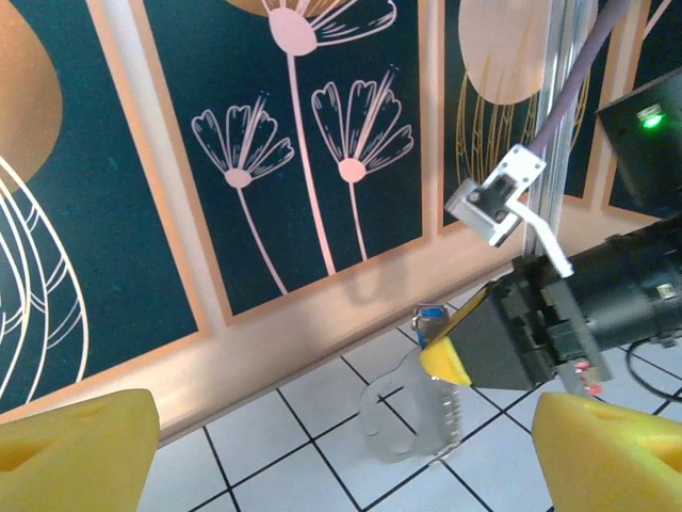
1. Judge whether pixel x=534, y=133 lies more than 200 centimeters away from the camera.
no
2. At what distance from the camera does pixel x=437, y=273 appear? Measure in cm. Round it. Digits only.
70
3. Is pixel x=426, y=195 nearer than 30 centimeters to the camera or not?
no
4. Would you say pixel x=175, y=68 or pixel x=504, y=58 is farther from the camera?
pixel x=504, y=58
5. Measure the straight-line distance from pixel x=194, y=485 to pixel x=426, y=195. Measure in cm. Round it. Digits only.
47
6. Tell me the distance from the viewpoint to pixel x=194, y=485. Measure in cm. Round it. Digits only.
45
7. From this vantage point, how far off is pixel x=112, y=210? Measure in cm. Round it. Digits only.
40
